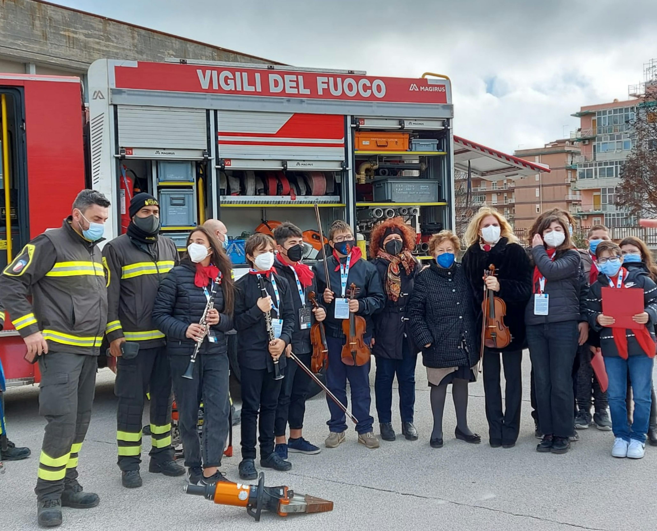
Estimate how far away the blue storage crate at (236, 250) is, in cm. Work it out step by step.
Edge pixels: (236, 239), (236, 265)
Physical size: about 27.4 cm
Size in the image = 265 - 239 = 26 px
Focal length: about 690 px
Distance = focal length * physical size / size in the image = 690 * 27.4 / 26 = 727.2 cm
